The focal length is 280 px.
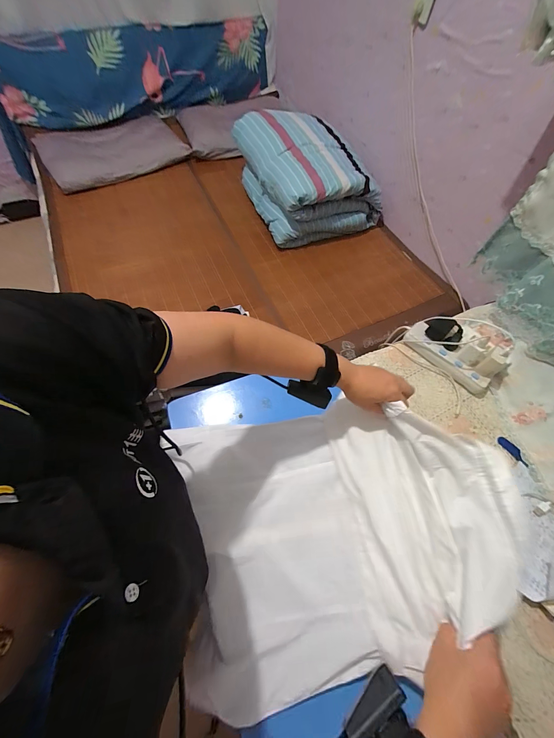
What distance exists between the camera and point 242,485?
516 mm

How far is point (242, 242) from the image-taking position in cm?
150.0

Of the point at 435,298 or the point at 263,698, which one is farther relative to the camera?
the point at 435,298

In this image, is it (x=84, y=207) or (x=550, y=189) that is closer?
(x=550, y=189)

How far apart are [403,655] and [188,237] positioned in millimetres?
1640

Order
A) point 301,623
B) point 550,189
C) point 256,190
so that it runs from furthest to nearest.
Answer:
point 256,190, point 550,189, point 301,623

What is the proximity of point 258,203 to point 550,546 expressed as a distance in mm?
1573

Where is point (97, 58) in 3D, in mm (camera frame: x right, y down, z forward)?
(-963, -1668, 1479)

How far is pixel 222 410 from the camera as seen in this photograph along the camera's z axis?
1.957 feet

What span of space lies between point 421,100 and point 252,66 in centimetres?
123.6

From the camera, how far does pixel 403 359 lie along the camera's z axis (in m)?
0.680

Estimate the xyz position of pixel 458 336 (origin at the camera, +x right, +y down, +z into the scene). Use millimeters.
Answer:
(439, -77, 666)

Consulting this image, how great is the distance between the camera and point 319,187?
111.9cm

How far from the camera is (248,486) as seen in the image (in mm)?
516

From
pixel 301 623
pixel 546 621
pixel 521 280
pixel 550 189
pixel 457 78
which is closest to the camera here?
pixel 301 623

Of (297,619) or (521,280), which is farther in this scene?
(521,280)

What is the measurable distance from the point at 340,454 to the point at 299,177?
1155mm

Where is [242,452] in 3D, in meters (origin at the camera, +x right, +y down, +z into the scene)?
(-0.068, 0.163, 0.541)

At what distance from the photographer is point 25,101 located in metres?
1.497

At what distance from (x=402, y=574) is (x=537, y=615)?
304 mm

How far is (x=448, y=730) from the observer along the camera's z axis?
25.6cm

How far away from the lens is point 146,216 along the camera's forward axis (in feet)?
4.871

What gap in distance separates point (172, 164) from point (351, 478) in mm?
1859
